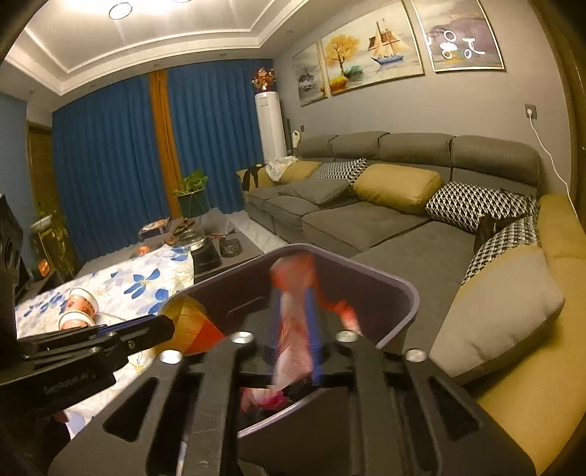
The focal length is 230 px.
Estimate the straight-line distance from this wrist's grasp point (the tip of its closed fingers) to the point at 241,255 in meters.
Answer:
0.943

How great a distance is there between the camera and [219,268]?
958 mm

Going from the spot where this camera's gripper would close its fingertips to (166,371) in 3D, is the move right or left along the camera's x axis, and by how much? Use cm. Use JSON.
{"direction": "left", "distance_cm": 4.3}

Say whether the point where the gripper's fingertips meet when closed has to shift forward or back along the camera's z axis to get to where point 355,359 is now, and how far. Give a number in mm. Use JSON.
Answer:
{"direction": "back", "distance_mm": 61}

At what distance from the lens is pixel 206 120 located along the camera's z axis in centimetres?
279.6

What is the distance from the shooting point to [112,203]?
2.427 metres

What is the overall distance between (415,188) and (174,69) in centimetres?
347.5

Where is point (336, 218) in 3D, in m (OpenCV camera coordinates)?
(0.274, -0.131, 1.356)

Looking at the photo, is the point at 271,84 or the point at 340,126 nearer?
the point at 340,126

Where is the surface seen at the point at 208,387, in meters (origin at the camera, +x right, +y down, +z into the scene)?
(-0.025, 0.046, 0.056)

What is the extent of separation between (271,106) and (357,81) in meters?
1.467

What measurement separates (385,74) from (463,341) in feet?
6.903

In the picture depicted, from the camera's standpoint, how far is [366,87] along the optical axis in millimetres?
1736

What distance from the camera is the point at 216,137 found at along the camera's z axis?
2.937 metres

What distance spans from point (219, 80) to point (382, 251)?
3.340 meters

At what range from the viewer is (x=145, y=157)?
2524 mm

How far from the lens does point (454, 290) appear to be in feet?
1.879

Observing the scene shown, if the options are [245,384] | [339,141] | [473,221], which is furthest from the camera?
[339,141]

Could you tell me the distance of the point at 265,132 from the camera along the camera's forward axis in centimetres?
305.0

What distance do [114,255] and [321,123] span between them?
10.738 ft

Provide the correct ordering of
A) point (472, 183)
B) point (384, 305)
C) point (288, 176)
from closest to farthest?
point (384, 305) → point (472, 183) → point (288, 176)

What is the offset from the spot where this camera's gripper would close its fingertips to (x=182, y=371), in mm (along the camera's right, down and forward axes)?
(-39, 9, -67)

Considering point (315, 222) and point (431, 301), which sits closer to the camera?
point (431, 301)

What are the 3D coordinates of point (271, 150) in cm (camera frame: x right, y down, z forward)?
(-28.2, -130.2, 311.9)

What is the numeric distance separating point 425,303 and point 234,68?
3762 millimetres

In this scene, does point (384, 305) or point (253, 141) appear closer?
point (384, 305)

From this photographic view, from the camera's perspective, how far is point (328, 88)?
2.173 meters
